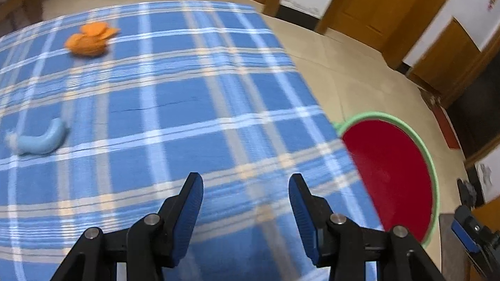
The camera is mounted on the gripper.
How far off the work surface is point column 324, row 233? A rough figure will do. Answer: 9 centimeters
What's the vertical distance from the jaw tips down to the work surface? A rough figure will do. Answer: 4 centimeters
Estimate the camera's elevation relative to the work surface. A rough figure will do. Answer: 16 centimeters
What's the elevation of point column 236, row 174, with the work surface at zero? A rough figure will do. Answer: 0 centimeters
